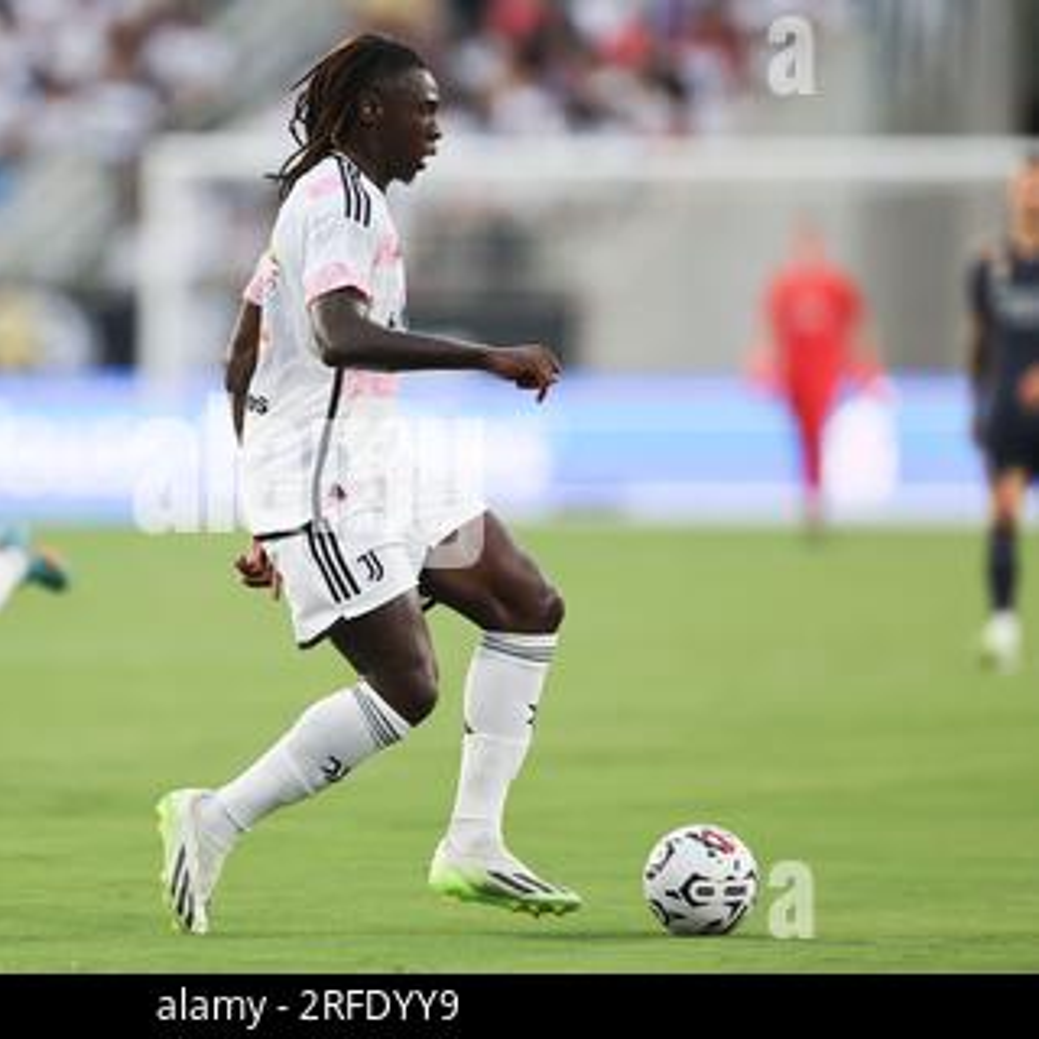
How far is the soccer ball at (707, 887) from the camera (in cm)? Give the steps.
Opposite edges: (641, 879), (758, 879)
Physical size ~ 31.1 cm
Size in pixels = 758 - 641 = 117 px
Focal length ~ 3610 px
Distance = focal length * physical size / size in pixels = 3610 * 31.1 / 117 = 959.6 cm
